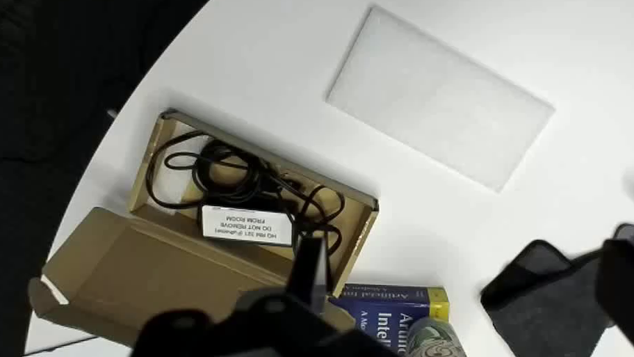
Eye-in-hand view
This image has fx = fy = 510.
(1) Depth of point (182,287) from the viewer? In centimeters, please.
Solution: Around 56.7 cm
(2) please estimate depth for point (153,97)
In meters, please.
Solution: Around 0.610 m
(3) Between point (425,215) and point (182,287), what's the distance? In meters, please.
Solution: Around 0.293 m
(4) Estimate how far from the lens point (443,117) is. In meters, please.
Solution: Around 0.579 m
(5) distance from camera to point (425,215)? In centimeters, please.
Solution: Around 61.5 cm
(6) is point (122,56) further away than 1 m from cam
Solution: Yep
